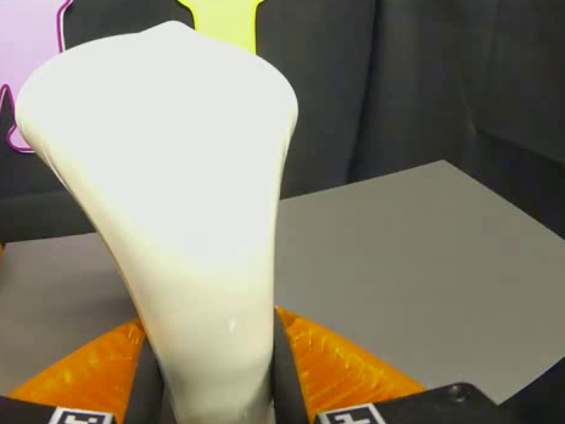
Input: How do the spot at pixel (261,405) and the spot at pixel (505,24) compare, which is closer to the camera?
Output: spot at pixel (261,405)
Input: How much distance separates the camera from the spot at pixel (4,318) (centimetres)? Number only.
Output: 25.1
Input: I'd like the distance from the camera to the spot at pixel (169,307). Use centimetres. Number only.
Output: 11.1
